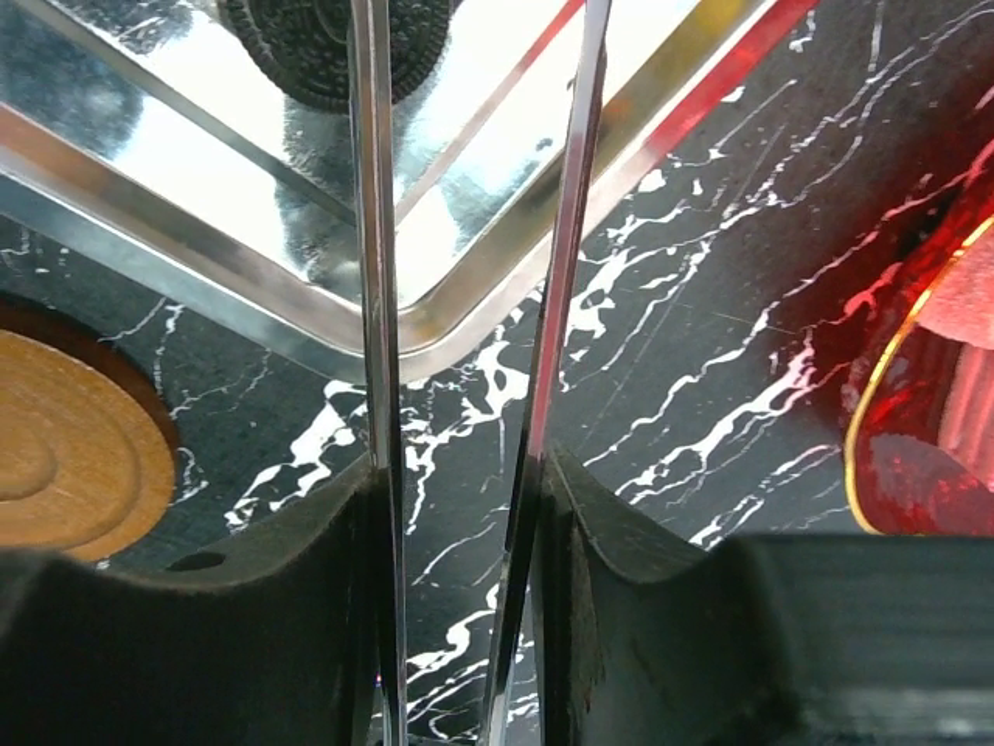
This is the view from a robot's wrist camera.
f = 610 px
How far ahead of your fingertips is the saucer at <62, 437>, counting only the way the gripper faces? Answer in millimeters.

24

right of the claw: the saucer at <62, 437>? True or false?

false

